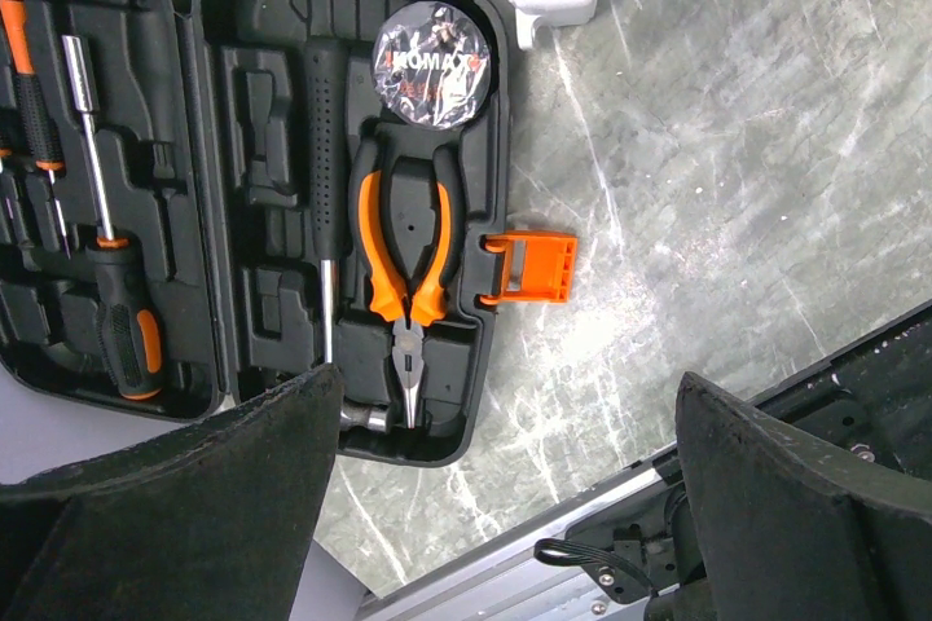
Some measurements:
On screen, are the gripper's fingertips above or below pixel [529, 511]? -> above
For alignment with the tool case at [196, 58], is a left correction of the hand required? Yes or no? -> yes
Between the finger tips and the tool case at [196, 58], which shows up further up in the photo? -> the tool case at [196, 58]
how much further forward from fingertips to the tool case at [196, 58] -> around 0.165 m
